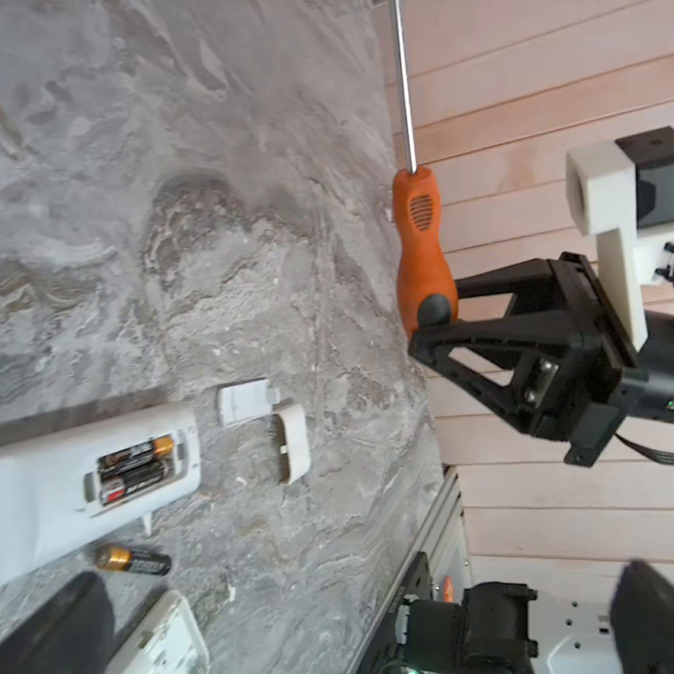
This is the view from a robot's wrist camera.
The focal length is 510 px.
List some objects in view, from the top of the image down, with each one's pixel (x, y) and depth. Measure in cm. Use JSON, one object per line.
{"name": "white plastic device", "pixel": [239, 403], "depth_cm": 36.2}
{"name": "white plastic device", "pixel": [295, 450], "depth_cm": 40.0}
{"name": "AA battery", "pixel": [130, 457], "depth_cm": 25.5}
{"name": "AA battery", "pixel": [112, 557], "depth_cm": 25.1}

